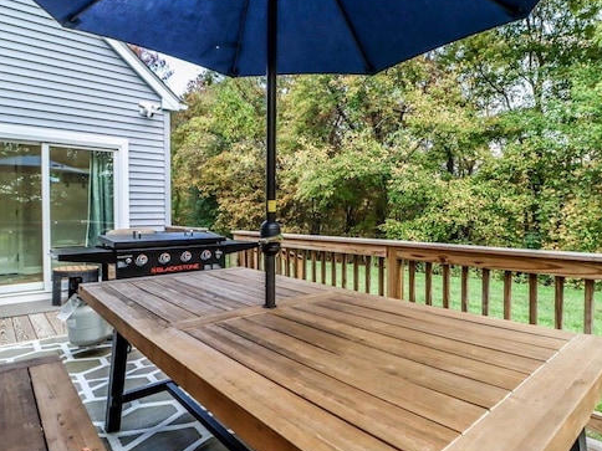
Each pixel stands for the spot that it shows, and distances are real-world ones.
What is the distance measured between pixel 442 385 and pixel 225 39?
78.7 inches

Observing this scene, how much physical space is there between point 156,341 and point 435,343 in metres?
0.80

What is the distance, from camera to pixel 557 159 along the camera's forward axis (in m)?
6.61

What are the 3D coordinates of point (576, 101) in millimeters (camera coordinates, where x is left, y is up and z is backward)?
(-4484, 2022, -6200)

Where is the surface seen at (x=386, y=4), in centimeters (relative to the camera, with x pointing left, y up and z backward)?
(-39, 101, -179)

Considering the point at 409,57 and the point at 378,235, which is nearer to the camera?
the point at 409,57

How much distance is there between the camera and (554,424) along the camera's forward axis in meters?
0.68

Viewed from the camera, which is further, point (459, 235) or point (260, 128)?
point (260, 128)

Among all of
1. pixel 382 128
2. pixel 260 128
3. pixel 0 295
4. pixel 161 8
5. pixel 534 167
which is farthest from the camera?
pixel 260 128

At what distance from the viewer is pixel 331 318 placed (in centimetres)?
137

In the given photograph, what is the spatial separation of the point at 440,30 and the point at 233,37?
107 cm

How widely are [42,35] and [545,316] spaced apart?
23.2 ft

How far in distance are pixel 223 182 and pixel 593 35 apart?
8296mm

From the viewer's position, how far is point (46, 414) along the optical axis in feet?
4.53

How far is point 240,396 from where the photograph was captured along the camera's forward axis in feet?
2.64

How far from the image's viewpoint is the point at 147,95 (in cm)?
604

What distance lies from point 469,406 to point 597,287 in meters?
6.98

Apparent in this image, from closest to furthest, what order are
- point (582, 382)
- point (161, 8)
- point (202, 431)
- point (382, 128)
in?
point (582, 382) < point (161, 8) < point (202, 431) < point (382, 128)

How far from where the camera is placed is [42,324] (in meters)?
4.15

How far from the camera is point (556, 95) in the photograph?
22.2ft

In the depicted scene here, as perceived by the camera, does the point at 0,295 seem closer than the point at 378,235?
Yes

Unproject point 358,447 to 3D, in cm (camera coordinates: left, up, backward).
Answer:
(-9, -35, -61)

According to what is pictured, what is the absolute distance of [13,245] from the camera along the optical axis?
5.19 m
